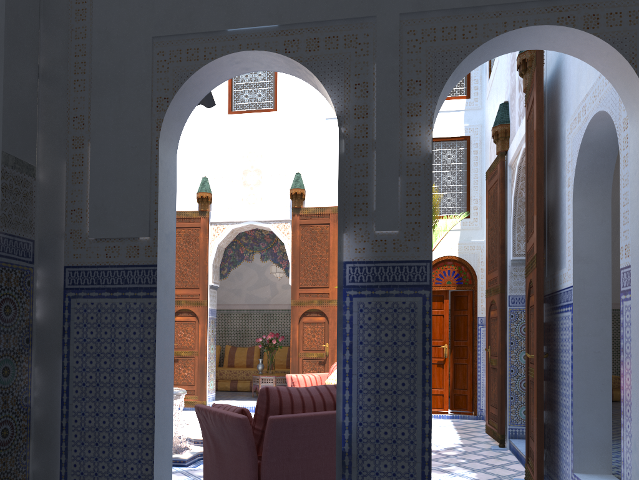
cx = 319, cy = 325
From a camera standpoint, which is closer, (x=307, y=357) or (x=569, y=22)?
(x=569, y=22)

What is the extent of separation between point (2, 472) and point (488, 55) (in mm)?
2298

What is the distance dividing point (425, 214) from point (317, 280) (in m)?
4.73

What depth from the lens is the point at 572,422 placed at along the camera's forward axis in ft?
8.96

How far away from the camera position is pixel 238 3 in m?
2.07

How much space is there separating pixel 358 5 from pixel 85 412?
1.84 metres

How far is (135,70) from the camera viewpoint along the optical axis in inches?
84.1

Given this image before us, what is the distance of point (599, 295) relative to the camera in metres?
2.71

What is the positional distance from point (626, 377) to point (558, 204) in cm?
136

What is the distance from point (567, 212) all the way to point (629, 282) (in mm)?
948

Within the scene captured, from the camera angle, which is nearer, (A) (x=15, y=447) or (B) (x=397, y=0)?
(B) (x=397, y=0)

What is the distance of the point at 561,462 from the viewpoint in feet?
9.60

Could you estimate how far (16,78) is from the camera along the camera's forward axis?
2.10 m

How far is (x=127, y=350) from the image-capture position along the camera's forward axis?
2.12m

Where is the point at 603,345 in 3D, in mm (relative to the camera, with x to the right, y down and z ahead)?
(1404, 96, 2705)

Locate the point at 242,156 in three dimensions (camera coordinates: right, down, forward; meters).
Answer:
(-0.97, -2.14, 6.91)

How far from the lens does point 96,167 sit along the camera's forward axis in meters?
2.15

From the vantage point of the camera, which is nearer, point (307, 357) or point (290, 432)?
point (290, 432)

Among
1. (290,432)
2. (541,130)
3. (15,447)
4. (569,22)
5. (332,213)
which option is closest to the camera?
(569,22)

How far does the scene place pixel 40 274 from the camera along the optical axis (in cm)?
221

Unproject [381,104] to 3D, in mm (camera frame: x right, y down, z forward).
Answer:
(223, -795, 1962)

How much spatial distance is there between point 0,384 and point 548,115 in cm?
322

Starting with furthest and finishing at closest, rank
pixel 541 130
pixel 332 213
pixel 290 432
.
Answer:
pixel 332 213 → pixel 541 130 → pixel 290 432
